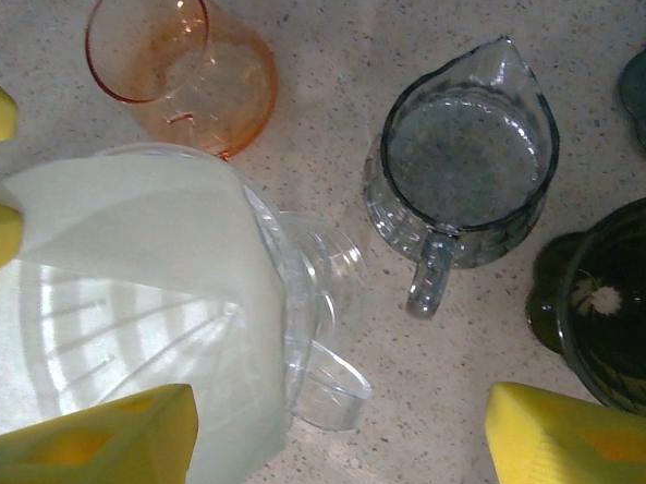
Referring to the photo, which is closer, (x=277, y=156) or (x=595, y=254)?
(x=595, y=254)

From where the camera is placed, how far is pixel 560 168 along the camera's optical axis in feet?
0.87

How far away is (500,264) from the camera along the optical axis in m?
0.27

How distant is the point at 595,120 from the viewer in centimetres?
26.2

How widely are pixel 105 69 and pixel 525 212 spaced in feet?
0.78

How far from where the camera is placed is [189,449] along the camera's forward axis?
0.09 meters

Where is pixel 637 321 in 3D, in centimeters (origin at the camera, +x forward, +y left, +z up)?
(24.3, -18.5, -4.6)

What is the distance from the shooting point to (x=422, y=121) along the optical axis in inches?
11.18

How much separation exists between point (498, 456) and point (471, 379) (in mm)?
197

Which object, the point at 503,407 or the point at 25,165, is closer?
the point at 503,407

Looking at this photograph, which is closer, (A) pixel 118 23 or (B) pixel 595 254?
(B) pixel 595 254

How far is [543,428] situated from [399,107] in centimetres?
15.6

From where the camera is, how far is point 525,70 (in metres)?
0.19

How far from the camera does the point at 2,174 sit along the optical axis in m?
0.35

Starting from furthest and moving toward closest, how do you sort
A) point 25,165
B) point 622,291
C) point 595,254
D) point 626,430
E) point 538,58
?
point 25,165 → point 538,58 → point 622,291 → point 595,254 → point 626,430

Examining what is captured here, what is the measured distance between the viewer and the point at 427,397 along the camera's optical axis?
0.27 meters

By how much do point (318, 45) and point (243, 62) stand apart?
2.24 inches

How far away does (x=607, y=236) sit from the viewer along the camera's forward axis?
0.631 ft

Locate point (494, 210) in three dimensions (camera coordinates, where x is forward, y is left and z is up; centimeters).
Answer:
(27.2, -11.0, 2.0)

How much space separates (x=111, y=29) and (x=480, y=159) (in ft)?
0.81

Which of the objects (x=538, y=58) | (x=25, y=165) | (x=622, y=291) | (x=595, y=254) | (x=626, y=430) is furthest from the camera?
(x=25, y=165)

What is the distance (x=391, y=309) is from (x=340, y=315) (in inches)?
1.37

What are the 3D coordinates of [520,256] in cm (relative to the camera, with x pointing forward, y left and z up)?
(26.7, -12.6, -0.9)
